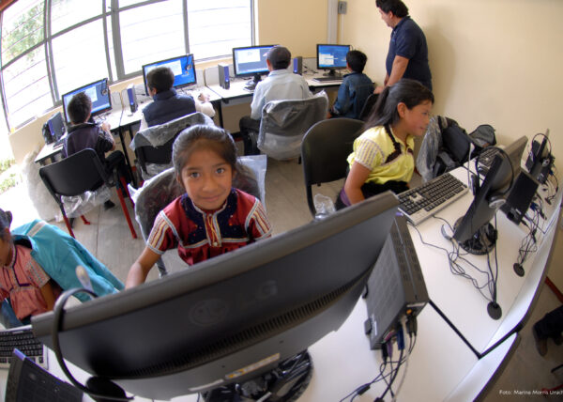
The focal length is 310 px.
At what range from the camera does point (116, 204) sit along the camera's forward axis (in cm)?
294

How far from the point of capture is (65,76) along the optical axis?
7.87 metres

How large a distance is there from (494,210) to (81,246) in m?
1.63

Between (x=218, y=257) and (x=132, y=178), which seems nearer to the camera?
(x=218, y=257)

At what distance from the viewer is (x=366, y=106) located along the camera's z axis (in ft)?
9.66

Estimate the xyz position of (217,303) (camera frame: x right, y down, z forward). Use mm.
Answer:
(-76, 122, 365)

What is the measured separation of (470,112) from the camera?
2.72m

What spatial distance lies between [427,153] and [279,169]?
5.06 feet

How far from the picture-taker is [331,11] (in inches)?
153

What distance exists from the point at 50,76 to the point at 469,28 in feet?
13.9

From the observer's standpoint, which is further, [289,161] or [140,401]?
[289,161]

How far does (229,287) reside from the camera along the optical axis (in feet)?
1.15

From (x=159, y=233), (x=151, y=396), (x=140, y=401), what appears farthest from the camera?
(x=159, y=233)

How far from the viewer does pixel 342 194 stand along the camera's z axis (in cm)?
162

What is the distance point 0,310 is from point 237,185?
100cm

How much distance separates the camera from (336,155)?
5.71ft

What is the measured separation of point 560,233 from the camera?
197cm

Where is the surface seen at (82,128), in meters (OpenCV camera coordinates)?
(-1.52, -0.56, 2.35)

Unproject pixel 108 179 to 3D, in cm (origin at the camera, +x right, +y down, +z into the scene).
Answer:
(-130, -16, 230)

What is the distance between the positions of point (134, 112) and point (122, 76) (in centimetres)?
82

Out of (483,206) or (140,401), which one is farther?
(483,206)

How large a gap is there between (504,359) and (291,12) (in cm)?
406

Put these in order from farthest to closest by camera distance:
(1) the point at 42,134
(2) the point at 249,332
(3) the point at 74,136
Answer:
(1) the point at 42,134 > (3) the point at 74,136 > (2) the point at 249,332
